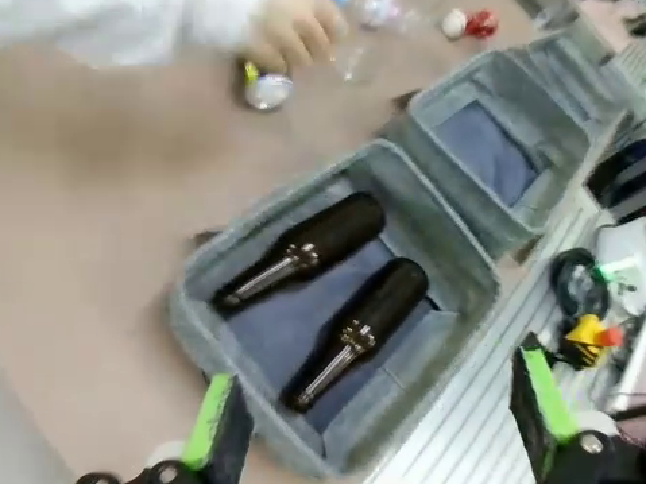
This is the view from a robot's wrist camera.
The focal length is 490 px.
<question>how about pixel (247,20), is it farther than 24 centimetres from the camera
[1] No [2] Yes</question>
<answer>[2] Yes</answer>
<question>Is pixel (627,322) further back in the scene than pixel (153,357)?
[1] Yes [2] No</question>
<answer>[1] Yes</answer>
<question>ok so pixel (600,341) and pixel (437,345), which one is further away from the camera in this shot
[1] pixel (600,341) [2] pixel (437,345)</question>
<answer>[1] pixel (600,341)</answer>
<question>Range to pixel (387,12)?
[1] 53 centimetres [2] 93 centimetres</question>
<answer>[1] 53 centimetres</answer>
<question>For this image, determine the depth of pixel (406,376).
[1] 30 centimetres [2] 49 centimetres [3] 78 centimetres [4] 125 centimetres</question>
<answer>[2] 49 centimetres</answer>
<question>Taking depth into account, what's the distance between pixel (627,322) and pixel (153,357)?
[1] 157 centimetres [2] 97 centimetres</question>
<answer>[2] 97 centimetres</answer>
